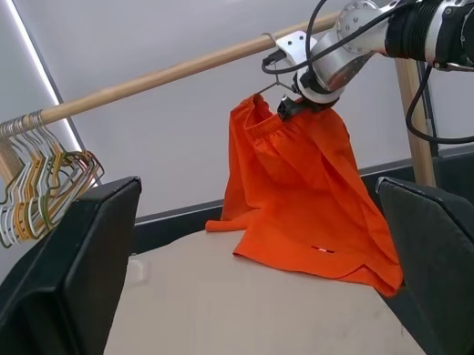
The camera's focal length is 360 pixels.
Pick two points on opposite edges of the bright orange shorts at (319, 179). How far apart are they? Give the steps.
Real span: about 25.0 cm
Edges: (299, 272), (334, 111)
Span in the image = sqrt((334 - 299)^2 + (272 - 111)^2) = 165 px
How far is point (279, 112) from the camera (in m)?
0.584
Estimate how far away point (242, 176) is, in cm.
70.3
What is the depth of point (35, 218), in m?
0.601
